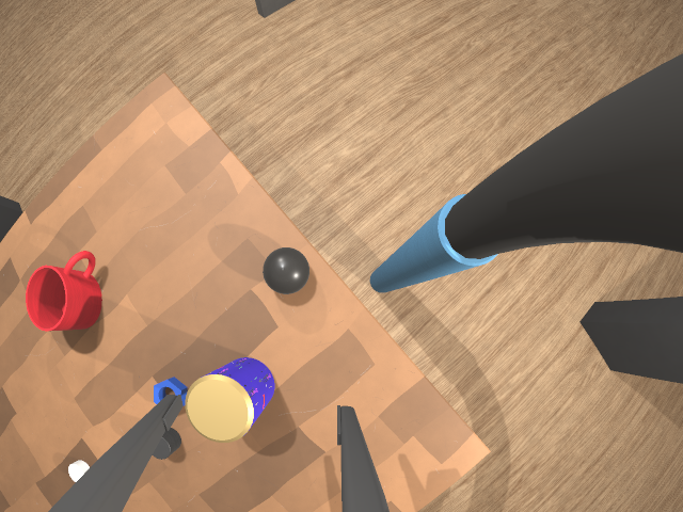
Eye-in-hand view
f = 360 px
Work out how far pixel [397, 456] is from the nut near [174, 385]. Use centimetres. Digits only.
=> 28.6
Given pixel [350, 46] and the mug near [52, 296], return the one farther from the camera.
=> pixel [350, 46]
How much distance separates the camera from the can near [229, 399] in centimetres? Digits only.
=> 28.9
